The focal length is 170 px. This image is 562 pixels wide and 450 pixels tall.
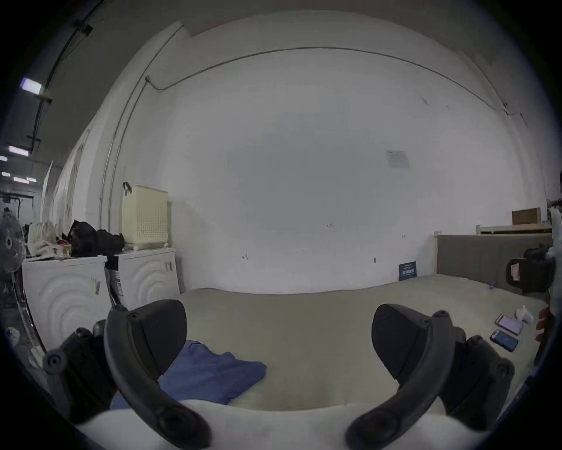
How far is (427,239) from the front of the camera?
3.435 feet

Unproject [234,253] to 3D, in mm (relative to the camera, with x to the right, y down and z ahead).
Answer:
(-361, 213, 1239)

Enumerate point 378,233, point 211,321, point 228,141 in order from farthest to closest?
point 228,141
point 378,233
point 211,321

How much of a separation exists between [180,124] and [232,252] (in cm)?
150.4

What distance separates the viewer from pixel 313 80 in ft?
4.020

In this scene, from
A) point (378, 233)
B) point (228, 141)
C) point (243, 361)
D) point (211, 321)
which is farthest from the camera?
point (228, 141)

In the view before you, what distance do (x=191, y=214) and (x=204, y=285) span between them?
2.023 ft

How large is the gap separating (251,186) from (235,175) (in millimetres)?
173

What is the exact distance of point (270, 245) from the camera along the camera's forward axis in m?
1.206

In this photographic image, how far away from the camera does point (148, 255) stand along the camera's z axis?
89.4 centimetres

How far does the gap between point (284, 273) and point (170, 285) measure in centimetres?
91.1

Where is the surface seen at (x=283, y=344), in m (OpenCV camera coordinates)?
(0.009, 0.444, 0.522)

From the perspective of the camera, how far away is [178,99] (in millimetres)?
1433

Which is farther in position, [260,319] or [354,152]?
[354,152]

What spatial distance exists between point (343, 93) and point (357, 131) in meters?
0.485

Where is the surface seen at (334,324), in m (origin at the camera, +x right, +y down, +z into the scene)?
(0.238, 0.440, 0.634)

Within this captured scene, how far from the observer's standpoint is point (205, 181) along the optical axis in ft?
4.266

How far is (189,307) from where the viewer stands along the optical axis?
32.23 inches

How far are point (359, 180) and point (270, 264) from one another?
920mm

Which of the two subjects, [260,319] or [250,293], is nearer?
[260,319]

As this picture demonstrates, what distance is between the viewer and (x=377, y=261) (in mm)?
1103

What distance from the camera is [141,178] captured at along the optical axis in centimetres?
141.6

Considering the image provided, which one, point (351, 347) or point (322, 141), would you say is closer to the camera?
point (351, 347)
